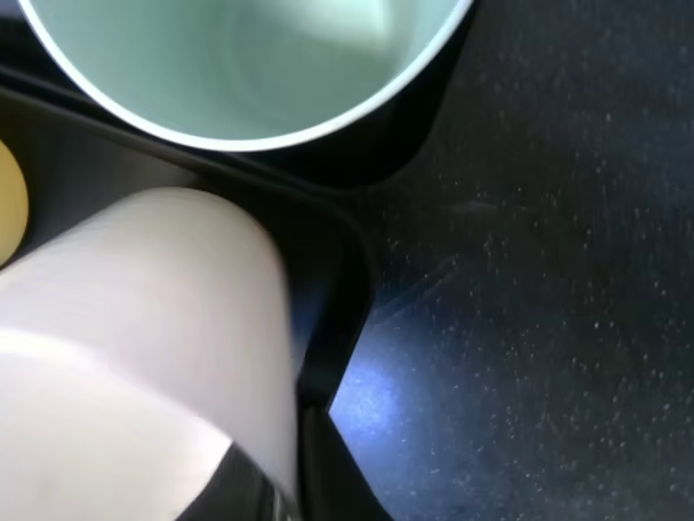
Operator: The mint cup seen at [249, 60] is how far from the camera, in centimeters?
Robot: Maybe 15 cm.
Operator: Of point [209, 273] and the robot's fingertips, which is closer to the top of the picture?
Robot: Point [209, 273] is closer to the top edge than the robot's fingertips.
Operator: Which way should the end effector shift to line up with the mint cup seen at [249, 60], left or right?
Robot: Should be left.
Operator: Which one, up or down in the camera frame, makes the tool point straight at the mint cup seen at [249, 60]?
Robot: Needs to go up.
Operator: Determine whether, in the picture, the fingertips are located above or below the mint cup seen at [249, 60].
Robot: The fingertips appear below the mint cup seen at [249, 60] in the picture.
